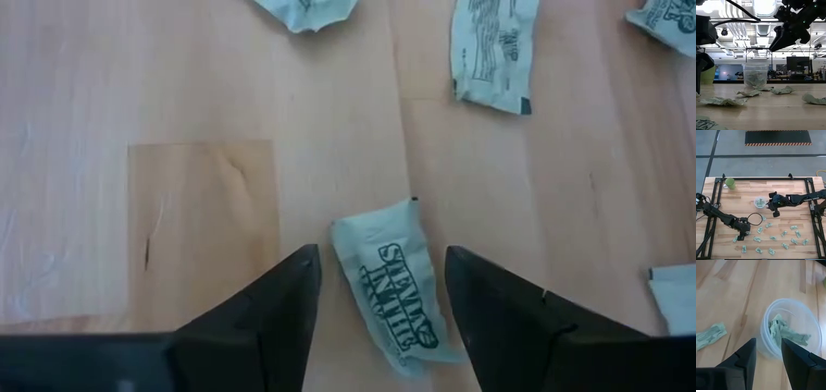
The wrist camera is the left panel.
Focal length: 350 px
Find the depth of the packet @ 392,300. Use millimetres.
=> around 101 millimetres
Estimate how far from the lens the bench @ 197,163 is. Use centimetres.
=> around 10.6 centimetres
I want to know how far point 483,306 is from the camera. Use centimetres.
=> around 8.1 centimetres
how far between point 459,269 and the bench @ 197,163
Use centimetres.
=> around 8.2 centimetres
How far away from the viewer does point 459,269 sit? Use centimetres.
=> around 9.4 centimetres
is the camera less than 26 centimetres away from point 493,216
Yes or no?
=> yes
